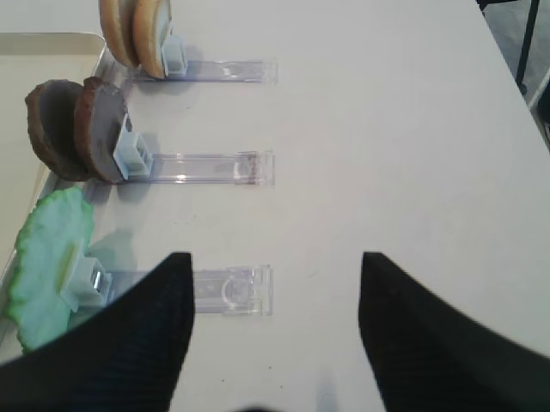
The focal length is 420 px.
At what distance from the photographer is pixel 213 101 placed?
42.8cm

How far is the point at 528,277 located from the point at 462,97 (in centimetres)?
20.6

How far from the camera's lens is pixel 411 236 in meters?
0.339

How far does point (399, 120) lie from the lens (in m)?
0.421

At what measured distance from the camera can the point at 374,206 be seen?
355 mm

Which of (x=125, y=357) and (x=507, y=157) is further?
(x=507, y=157)

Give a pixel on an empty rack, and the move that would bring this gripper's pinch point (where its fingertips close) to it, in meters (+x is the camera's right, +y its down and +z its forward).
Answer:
[233,291], offset (-0.032, 0.047, 0.184)

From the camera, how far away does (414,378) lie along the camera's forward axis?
0.083 m

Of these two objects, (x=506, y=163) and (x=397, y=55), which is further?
(x=397, y=55)

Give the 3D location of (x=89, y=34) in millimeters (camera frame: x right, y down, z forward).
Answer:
(-196, -166, 443)

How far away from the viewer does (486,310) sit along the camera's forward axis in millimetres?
304

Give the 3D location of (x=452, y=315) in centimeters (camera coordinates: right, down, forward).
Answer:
(3.5, 2.4, 8.4)

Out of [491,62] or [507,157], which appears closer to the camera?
[507,157]

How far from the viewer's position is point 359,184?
370mm

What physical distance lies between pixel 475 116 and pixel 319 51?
18.4cm

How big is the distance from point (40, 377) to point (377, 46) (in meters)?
0.501

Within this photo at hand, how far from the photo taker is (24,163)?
35.9cm

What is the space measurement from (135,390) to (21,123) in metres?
0.389
